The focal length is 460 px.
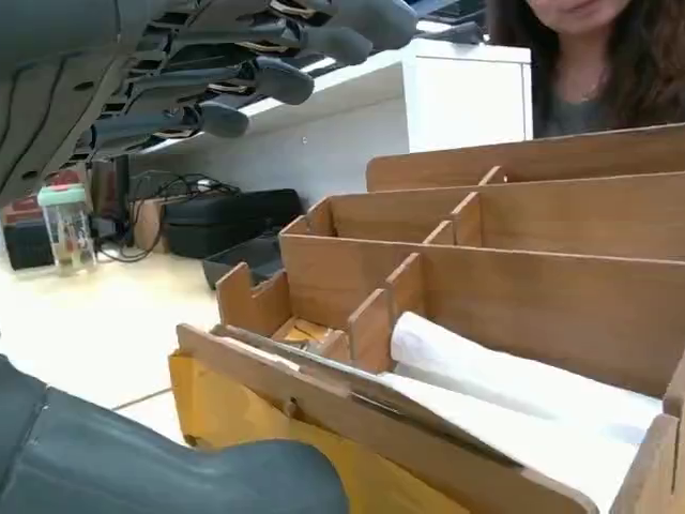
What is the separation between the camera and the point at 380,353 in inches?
6.90

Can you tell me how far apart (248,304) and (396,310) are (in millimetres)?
97

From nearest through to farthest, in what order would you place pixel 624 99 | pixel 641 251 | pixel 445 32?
pixel 641 251 → pixel 445 32 → pixel 624 99

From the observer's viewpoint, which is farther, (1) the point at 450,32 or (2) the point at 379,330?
(1) the point at 450,32

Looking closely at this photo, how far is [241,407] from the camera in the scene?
17.9 cm

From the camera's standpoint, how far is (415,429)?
0.112 meters

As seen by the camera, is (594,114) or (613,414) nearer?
(613,414)

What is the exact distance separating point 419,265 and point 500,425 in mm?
74

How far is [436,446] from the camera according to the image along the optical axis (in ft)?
0.353

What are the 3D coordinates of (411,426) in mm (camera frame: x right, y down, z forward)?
(17, 41, 113)

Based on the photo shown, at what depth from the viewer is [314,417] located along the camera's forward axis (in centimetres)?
14.3

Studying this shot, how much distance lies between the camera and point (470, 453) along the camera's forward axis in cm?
10.1

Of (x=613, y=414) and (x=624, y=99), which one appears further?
(x=624, y=99)

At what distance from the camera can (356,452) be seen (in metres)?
0.129

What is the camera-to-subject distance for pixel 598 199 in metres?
0.179

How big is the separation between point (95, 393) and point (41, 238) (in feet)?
2.382

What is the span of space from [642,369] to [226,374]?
0.142 meters

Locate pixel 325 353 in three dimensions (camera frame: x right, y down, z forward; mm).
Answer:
(-6, 33, 157)

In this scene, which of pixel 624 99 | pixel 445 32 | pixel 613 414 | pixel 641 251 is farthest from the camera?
pixel 624 99

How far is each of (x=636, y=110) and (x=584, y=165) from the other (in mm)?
633

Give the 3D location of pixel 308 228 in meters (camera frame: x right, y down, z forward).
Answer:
(-0.020, -0.017, 0.270)

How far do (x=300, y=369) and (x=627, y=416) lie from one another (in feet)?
0.297

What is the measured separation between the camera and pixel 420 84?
1.396ft
